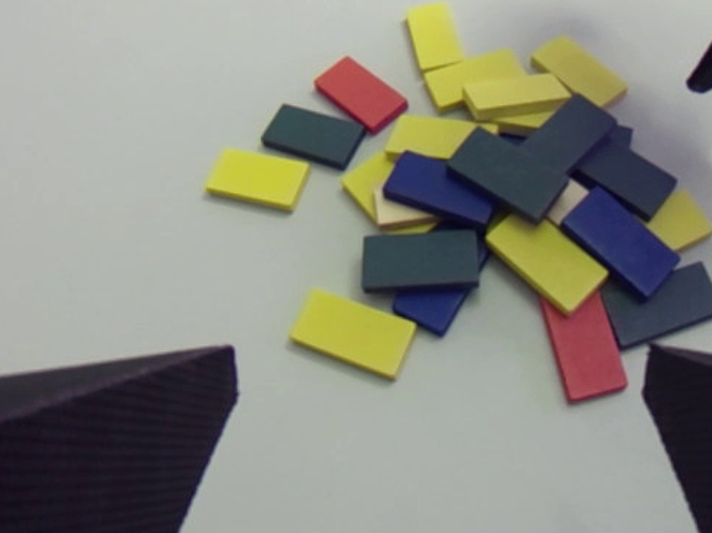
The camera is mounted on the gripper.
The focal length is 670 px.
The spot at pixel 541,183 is 2.0 centimetres above the tabletop.
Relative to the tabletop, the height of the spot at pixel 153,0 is 0.0 centimetres.
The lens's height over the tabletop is 22.5 centimetres.
